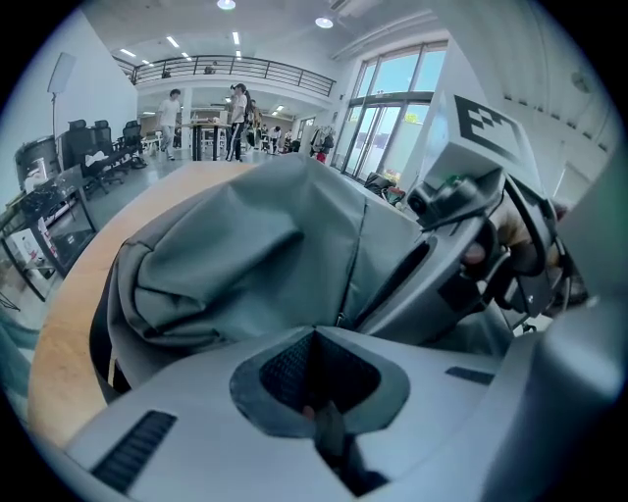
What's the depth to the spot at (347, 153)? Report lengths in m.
4.436 m
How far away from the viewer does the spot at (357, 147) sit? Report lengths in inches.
161.9 in
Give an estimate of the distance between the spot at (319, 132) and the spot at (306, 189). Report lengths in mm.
6495 mm
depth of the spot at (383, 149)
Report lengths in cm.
328.6 cm
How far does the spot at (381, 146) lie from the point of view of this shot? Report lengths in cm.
332.5 cm
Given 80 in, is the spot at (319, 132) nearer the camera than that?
No
